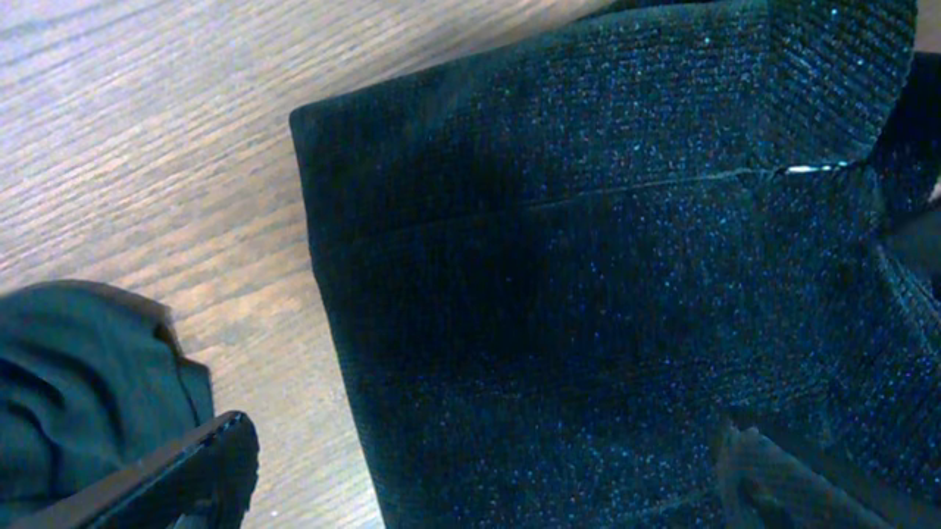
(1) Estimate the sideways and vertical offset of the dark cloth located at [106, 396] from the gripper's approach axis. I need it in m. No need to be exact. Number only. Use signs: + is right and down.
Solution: [-0.18, 0.08]
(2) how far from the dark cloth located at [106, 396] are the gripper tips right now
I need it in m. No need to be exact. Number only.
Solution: 0.22
